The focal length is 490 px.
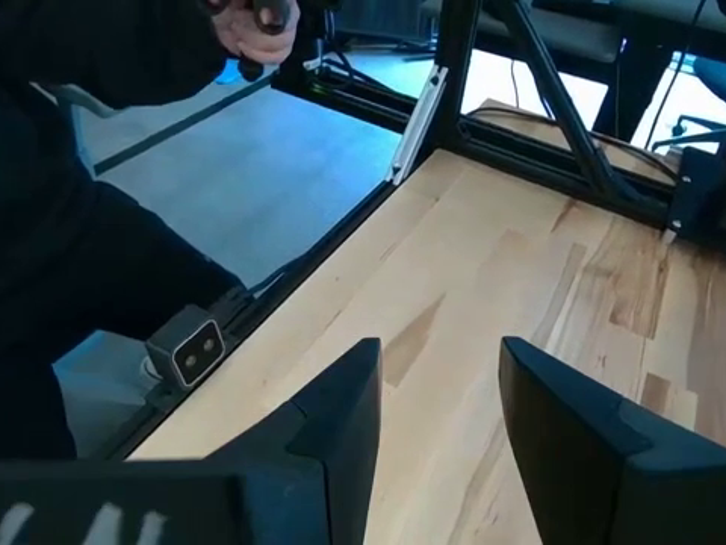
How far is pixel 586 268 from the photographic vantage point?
0.511 m

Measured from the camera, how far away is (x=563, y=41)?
0.816m

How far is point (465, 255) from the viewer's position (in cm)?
51.7

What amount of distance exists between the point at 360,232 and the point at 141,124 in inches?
84.78

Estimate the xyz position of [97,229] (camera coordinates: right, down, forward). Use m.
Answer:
(-0.401, -0.066, 0.771)

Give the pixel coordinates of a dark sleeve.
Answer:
(120, 55)

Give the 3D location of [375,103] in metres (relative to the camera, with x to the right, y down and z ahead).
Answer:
(0.020, -0.249, 0.722)

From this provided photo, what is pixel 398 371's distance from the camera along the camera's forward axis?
41.3 centimetres

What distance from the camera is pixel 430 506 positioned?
1.102ft

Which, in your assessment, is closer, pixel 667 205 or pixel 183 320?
pixel 183 320

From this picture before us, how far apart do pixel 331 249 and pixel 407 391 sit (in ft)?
0.601

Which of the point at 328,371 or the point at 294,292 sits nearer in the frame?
the point at 328,371

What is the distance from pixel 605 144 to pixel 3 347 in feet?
2.870

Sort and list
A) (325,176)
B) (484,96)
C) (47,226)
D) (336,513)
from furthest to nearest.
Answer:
(325,176) > (484,96) > (47,226) > (336,513)

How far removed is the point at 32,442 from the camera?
2.305 feet

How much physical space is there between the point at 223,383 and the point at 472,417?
0.659 feet

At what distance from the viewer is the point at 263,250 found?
1748 mm

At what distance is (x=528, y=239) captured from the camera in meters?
0.539
